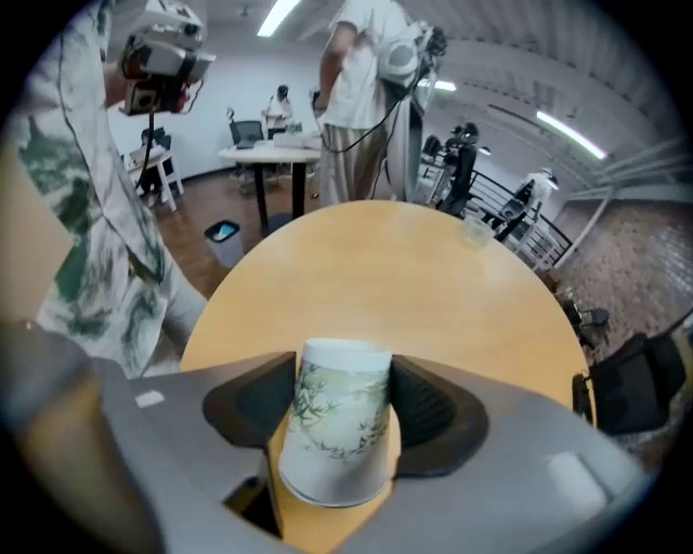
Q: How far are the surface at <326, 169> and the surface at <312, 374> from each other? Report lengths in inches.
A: That's roughly 30.1 in.
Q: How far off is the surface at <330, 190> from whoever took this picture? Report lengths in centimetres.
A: Depth: 68.3 cm.
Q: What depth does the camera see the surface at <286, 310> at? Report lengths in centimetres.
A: Somewhere near 19.6 cm.
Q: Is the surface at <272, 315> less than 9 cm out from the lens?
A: No.
